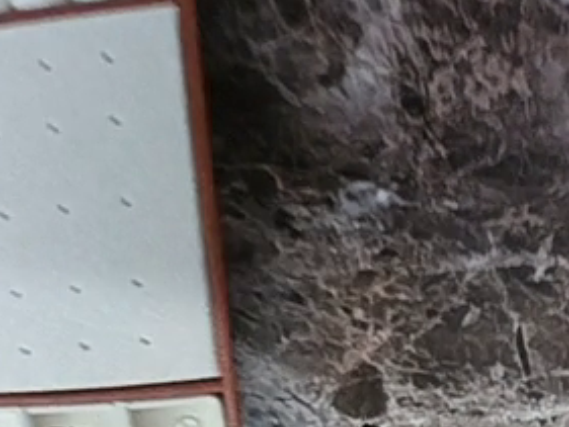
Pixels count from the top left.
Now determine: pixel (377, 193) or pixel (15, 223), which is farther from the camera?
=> pixel (377, 193)
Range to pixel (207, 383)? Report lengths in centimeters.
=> approx. 16.2 centimeters
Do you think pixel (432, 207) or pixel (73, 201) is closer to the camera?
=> pixel (73, 201)
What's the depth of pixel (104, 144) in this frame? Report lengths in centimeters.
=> approx. 15.0 centimeters
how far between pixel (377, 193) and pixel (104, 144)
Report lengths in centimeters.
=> approx. 7.3 centimeters
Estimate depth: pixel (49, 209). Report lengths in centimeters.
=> approx. 15.1 centimeters
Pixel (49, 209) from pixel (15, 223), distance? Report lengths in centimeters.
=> approx. 0.9 centimeters
